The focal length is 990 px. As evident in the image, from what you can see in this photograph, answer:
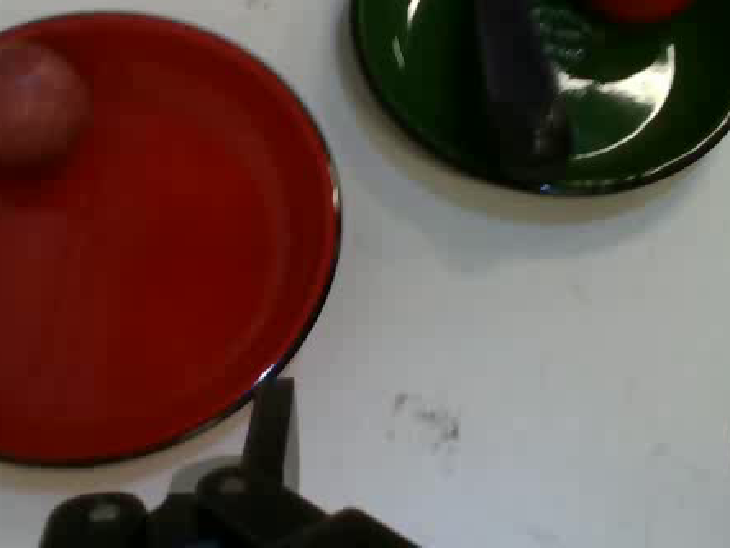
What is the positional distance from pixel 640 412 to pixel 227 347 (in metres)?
0.204

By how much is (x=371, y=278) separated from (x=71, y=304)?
15.3 centimetres

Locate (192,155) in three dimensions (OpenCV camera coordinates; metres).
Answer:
(-0.094, -0.065, 0.535)

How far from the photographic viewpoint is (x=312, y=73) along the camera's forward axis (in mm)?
565

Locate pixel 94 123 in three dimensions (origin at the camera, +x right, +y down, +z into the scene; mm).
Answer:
(-149, -83, 539)

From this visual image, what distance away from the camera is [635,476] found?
1.577ft

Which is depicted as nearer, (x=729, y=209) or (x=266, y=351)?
(x=266, y=351)

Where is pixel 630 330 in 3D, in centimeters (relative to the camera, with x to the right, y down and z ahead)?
(13.5, 2.9, 51.2)

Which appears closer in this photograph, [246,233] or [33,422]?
[33,422]

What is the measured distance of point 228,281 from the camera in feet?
1.663

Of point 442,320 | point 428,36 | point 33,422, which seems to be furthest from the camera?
point 428,36

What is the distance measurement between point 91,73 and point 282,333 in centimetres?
19.2

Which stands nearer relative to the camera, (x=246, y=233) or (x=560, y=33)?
(x=246, y=233)

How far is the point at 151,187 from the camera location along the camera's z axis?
52.6 cm

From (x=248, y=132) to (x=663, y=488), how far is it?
275 mm

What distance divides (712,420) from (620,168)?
13.7cm

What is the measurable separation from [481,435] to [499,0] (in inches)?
9.14

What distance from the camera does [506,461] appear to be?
0.481 m

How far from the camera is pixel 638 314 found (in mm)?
516

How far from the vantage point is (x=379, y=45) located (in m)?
0.550

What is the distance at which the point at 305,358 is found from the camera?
0.496m

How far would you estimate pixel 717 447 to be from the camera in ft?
1.605

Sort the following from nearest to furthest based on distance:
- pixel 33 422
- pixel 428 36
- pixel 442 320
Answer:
pixel 33 422 → pixel 442 320 → pixel 428 36
